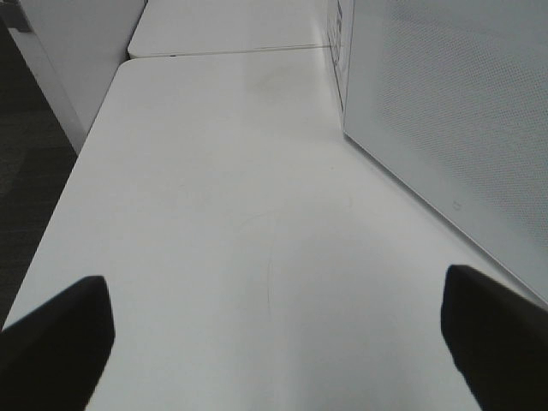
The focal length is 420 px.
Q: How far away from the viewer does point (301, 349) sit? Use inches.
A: 15
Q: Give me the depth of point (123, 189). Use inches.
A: 20
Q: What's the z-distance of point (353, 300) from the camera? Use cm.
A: 40
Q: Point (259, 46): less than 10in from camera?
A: nope
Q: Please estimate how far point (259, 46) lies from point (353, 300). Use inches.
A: 20
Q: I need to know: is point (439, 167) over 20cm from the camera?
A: yep
